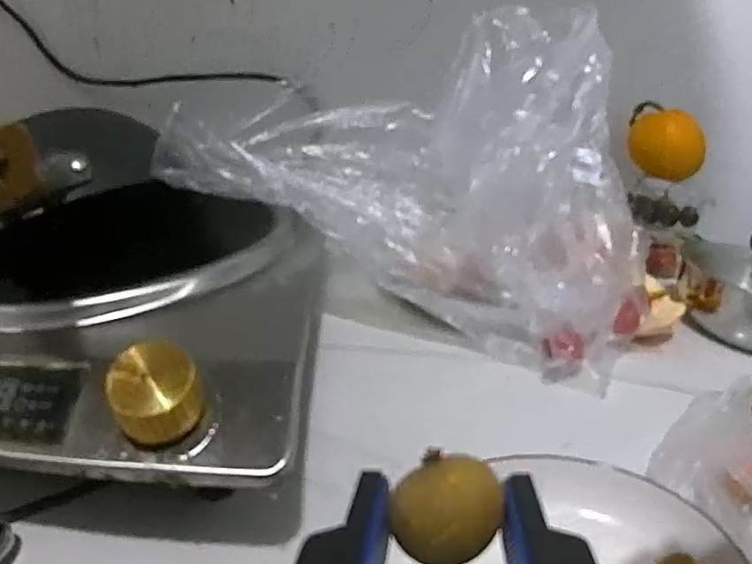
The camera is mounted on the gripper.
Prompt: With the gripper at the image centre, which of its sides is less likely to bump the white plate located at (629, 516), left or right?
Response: Left.

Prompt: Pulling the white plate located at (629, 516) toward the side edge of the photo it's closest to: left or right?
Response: Right.

